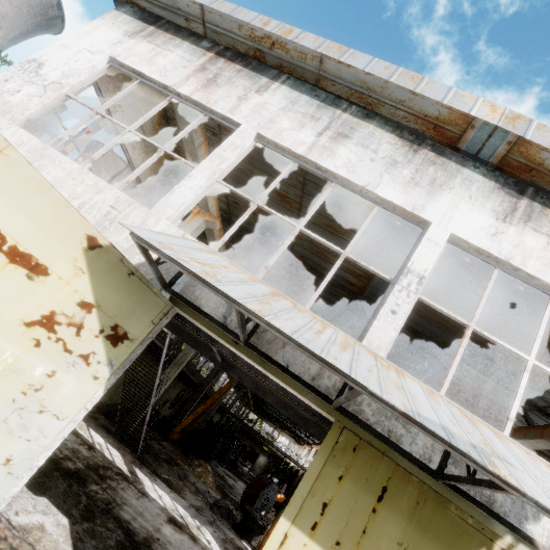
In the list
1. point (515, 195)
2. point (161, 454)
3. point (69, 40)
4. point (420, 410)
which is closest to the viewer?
point (420, 410)

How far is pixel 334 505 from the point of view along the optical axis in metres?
3.82

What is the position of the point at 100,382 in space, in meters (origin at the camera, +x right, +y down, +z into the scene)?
(-2.30, 1.41, 4.29)

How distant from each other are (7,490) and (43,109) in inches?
275

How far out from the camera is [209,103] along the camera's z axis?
7.05 meters

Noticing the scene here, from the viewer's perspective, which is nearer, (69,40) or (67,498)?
(67,498)

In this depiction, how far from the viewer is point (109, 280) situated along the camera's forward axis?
4.20 m

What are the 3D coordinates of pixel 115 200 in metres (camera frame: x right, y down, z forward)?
(-2.75, -1.29, 5.79)

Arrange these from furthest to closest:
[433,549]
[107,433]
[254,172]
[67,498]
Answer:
[107,433], [254,172], [67,498], [433,549]

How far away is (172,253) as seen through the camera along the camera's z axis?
3.59 metres

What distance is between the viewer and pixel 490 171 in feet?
21.3

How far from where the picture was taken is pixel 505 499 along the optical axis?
3.93 m

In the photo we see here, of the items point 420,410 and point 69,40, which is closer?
point 420,410

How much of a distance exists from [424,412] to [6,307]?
441 cm

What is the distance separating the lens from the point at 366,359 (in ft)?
13.0

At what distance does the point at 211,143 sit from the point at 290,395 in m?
9.16

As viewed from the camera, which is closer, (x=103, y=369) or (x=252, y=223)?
(x=103, y=369)

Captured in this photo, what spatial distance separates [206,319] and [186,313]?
32 centimetres

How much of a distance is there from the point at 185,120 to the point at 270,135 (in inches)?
105

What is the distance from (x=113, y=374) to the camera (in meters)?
4.53

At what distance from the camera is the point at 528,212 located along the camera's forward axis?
19.8 ft

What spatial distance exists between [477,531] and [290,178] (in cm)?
902

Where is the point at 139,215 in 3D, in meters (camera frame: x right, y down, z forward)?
(-2.29, -0.99, 5.66)
